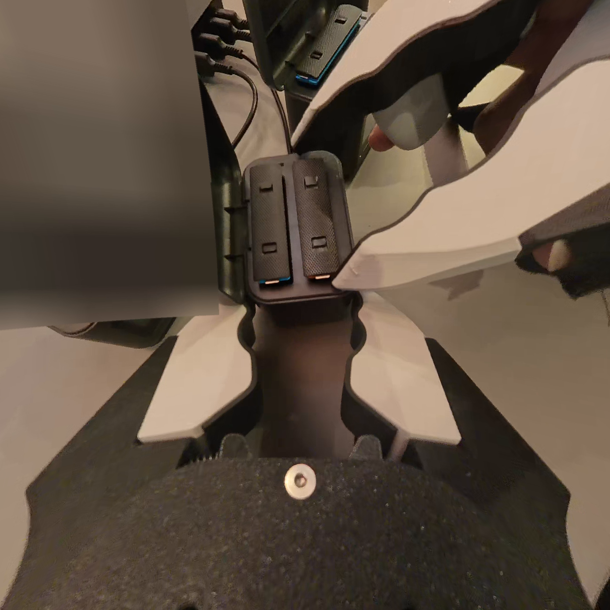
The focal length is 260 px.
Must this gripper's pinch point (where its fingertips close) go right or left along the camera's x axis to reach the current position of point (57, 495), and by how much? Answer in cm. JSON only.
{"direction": "left", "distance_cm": 4.7}

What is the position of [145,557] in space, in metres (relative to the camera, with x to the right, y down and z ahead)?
(-0.025, 0.039, 0.040)

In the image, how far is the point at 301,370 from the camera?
143 millimetres

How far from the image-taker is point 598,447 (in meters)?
0.12

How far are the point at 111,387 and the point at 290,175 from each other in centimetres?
15.2

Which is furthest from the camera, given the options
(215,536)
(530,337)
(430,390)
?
(530,337)

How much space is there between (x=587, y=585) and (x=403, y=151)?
0.802ft

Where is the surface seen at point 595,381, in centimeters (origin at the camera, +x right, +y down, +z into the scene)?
(14.9, 3.9, 13.1)

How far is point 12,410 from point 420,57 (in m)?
0.26

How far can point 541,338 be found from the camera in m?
0.14

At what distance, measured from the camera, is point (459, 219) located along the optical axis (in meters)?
0.07

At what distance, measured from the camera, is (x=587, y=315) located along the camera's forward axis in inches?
5.55

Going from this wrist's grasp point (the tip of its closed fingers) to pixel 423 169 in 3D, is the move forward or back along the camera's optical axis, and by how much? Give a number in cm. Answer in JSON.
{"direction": "forward", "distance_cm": 3.2}

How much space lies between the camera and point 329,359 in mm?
144

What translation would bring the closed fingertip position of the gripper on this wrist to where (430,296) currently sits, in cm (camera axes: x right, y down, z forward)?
(7.5, 0.4, 0.7)

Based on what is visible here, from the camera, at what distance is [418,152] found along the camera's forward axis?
7.07 inches

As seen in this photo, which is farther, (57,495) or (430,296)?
(430,296)

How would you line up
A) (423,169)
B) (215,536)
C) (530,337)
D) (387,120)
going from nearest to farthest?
1. (215,536)
2. (387,120)
3. (530,337)
4. (423,169)

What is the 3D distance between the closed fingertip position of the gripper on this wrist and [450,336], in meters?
0.09

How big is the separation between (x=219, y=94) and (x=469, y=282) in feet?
0.78

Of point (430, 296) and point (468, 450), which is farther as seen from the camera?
point (430, 296)

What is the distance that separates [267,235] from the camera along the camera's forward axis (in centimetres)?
10.5

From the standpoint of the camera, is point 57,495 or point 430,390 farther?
point 430,390

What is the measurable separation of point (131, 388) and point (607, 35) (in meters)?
0.15

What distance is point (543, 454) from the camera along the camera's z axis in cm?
12.4

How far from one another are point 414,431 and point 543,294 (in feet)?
0.47

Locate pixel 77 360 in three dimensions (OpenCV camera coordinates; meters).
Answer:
(-0.135, 0.033, 0.153)
